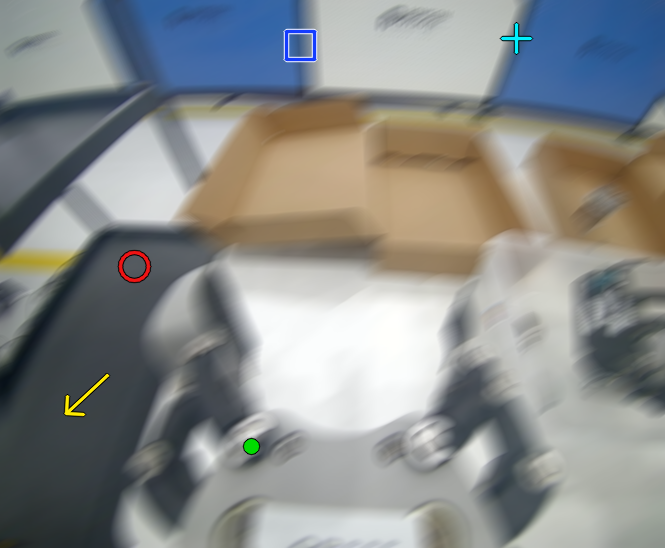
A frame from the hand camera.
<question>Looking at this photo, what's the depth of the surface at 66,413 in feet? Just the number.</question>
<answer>1.3</answer>
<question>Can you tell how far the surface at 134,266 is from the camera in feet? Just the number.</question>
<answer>1.9</answer>
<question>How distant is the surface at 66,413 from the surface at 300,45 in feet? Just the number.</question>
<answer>7.2</answer>
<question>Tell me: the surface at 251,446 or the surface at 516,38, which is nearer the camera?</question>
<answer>surface at 251,446</answer>
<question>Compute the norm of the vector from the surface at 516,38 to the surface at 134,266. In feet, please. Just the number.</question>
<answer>7.8</answer>
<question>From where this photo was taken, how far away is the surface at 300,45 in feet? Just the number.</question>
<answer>5.2</answer>
